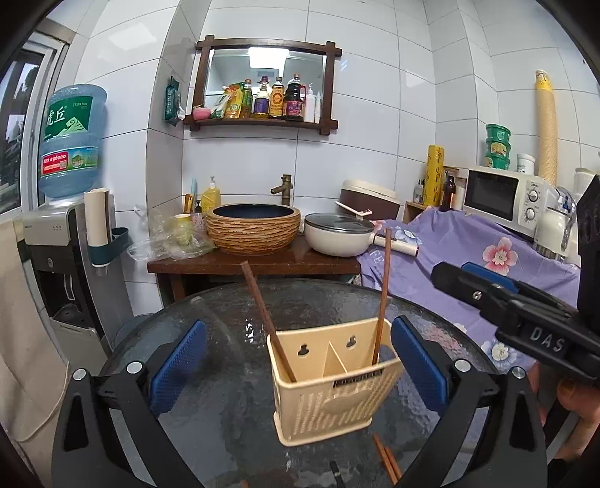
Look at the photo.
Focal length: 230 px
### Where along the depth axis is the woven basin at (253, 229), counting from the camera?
76.6 cm

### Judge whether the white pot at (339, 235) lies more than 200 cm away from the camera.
Nope

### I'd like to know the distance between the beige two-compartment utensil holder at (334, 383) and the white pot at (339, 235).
66.2 cm

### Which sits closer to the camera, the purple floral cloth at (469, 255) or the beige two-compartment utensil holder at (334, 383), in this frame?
The beige two-compartment utensil holder

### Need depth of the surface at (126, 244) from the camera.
65.0 cm

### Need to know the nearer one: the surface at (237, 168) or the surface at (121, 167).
The surface at (121, 167)

